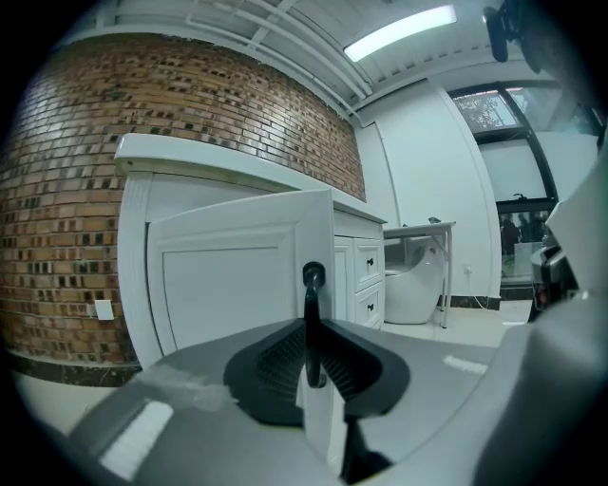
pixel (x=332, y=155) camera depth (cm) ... 139.7
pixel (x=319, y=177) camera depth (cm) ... 122.5
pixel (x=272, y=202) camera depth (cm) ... 13.4
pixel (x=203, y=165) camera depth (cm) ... 20.0
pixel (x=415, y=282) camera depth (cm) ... 86.7
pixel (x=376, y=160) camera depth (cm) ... 168.7
